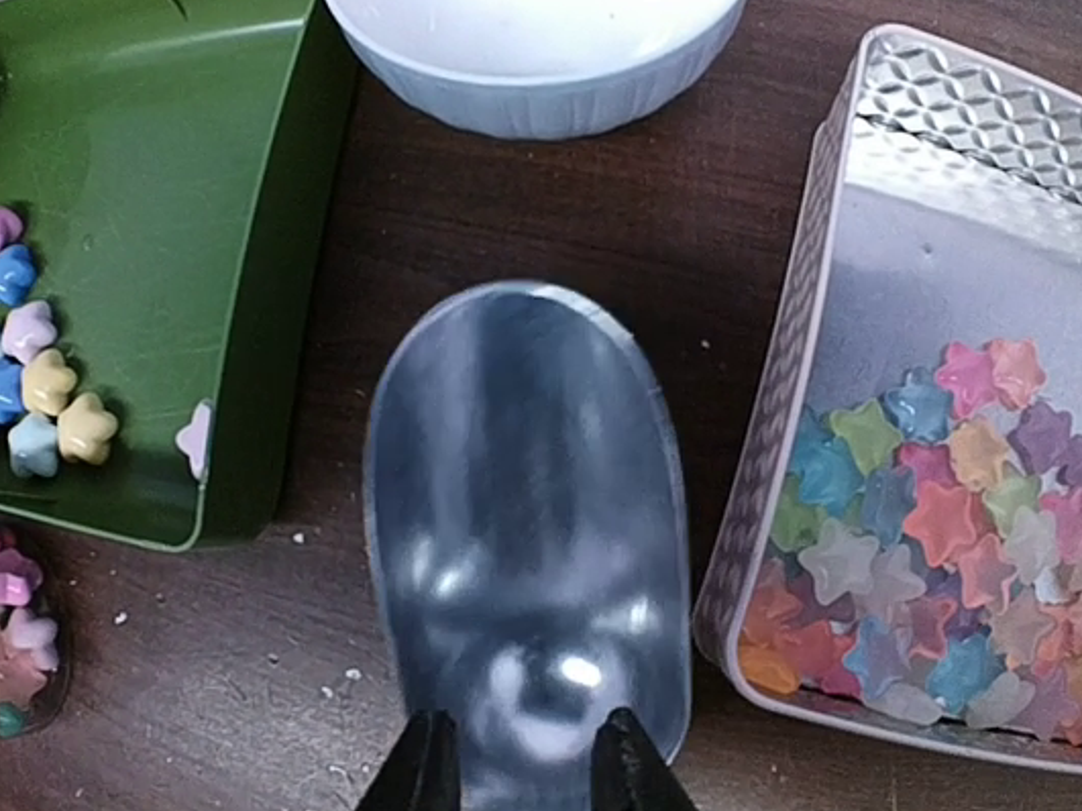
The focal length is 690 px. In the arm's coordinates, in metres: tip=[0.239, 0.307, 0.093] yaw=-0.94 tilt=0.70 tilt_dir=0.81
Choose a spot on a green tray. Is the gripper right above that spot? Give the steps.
Green tray: pixel (149, 102)
Going straight down, the gripper lands at: (553, 686)
Gap right in the picture ≈ -0.154 m
Gap up in the picture ≈ 0.193 m
Picture right, in the arm's axes = (cos(yaw), sin(yaw)) = (cos(-0.94), sin(-0.94)) = (0.590, -0.808)
Picture up, in the arm's axes = (-sin(yaw), cos(yaw)) = (0.808, 0.590)
Move = gap right × picture right + gap up × picture up = -0.154 × (0.590, -0.808) + 0.193 × (0.808, 0.590) = (0.065, 0.238) m
Goal = tip + move = (0.239, 0.307) + (0.065, 0.238) = (0.304, 0.545) m
Distance to move = √(0.065² + 0.238²) = 0.247 m
Lined up (within 0.02 m)? 0.247 ≥ 0.02, so no
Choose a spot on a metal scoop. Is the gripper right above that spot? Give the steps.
Metal scoop: pixel (526, 516)
Going straight down, the gripper lands at: (553, 686)
Gap right in the picture ≈ -0.004 m
Gap up in the picture ≈ 0.037 m
Picture right, in the arm's axes = (cos(yaw), sin(yaw)) = (cos(-0.94), sin(-0.94)) = (0.590, -0.808)
Picture up, in the arm's axes = (-sin(yaw), cos(yaw)) = (0.808, 0.590)
Move = gap right × picture right + gap up × picture up = -0.004 × (0.590, -0.808) + 0.037 × (0.808, 0.590) = (0.028, 0.025) m
Goal = tip + move = (0.239, 0.307) + (0.028, 0.025) = (0.267, 0.332) m
Distance to move = √(0.028² + 0.025²) = 0.038 m
Lined up (within 0.02 m)? 0.038 ≥ 0.02, so no
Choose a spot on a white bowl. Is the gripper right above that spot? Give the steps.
White bowl: pixel (522, 11)
Going straight down, the gripper lands at: (553, 686)
Gap right in the picture ≈ -0.005 m
Gap up in the picture ≈ 0.196 m
Picture right, in the arm's axes = (cos(yaw), sin(yaw)) = (cos(-0.94), sin(-0.94)) = (0.590, -0.808)
Picture up, in the arm's axes = (-sin(yaw), cos(yaw)) = (0.808, 0.590)
Move = gap right × picture right + gap up × picture up = -0.005 × (0.590, -0.808) + 0.196 × (0.808, 0.590) = (0.155, 0.120) m
Goal = tip + move = (0.239, 0.307) + (0.155, 0.120) = (0.394, 0.427) m
Distance to move = √(0.155² + 0.120²) = 0.196 m
Lined up (within 0.02 m)? 0.196 ≥ 0.02, so no
